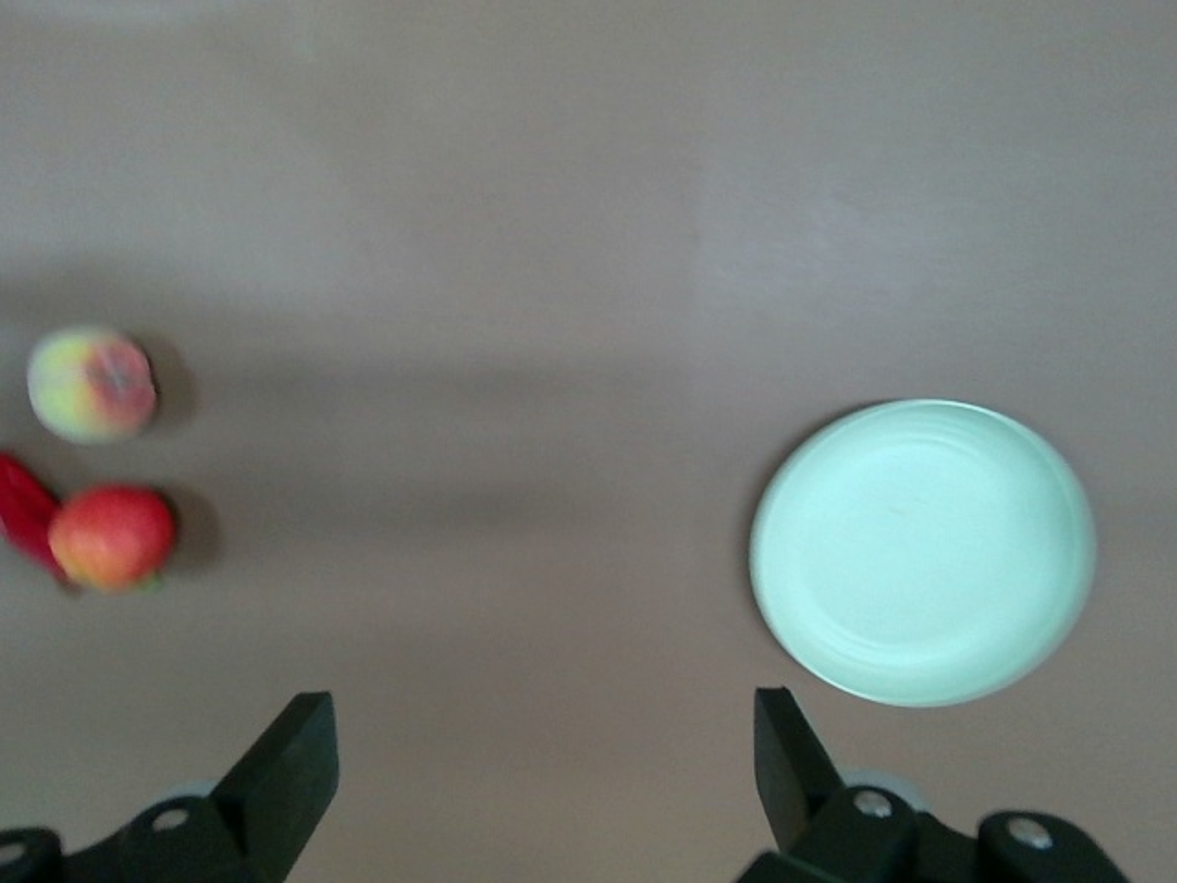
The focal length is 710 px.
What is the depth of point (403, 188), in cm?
51.1
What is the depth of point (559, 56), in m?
0.483
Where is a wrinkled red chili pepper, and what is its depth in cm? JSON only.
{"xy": [30, 506], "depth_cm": 56.1}
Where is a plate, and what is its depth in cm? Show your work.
Location: (925, 532)
Endpoints: (923, 400), (923, 705)
Apparent size = 705 - 400 = 305 px
True size ≈ 22.5 cm
Distance = focal length · true size / apparent size = 710 · 22.5 / 305 = 52.4 cm
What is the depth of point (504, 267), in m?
0.513
